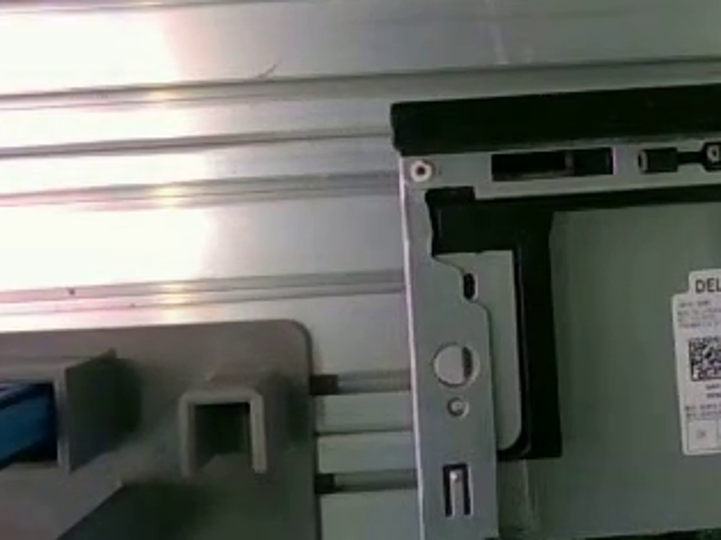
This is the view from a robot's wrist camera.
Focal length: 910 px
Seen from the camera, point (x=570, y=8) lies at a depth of 35.5 cm.
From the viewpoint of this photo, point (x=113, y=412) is 37.4 cm away.
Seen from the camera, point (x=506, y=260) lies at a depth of 19.4 cm.
